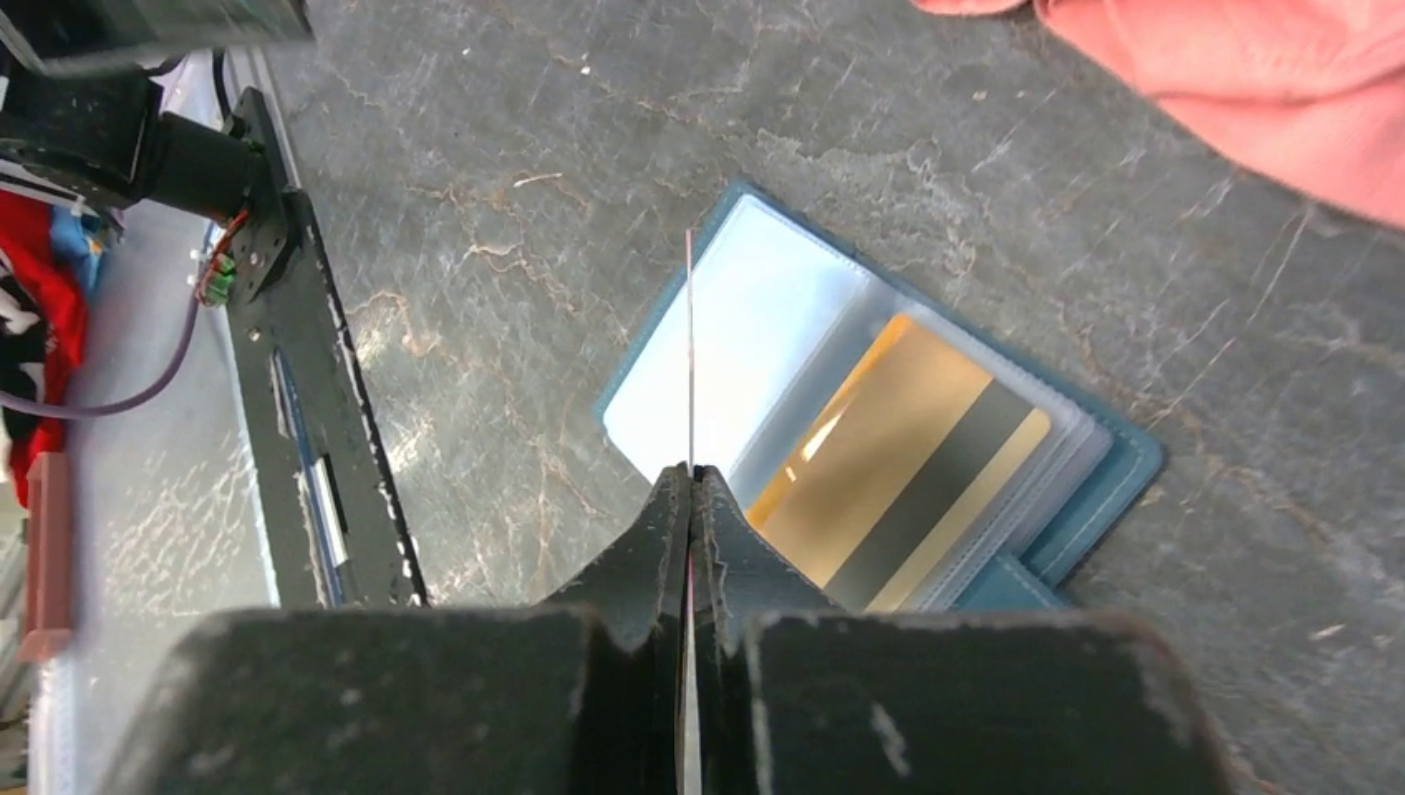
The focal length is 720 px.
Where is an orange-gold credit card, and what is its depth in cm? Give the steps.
Pixel: (920, 443)
Edge pixels: (820, 415), (970, 529)
Span in the image = √((970 - 820)² + (529 - 415)²) = 188 px
Physical span ≈ 5.2 cm
Distance from the camera = focal length × physical span / span in the image = 720 × 5.2 / 188 = 19.9 cm
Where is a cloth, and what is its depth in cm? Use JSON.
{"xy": [1274, 73], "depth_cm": 15.2}
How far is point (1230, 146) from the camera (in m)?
0.164
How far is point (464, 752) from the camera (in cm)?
2.9
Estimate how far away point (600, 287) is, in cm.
29.2
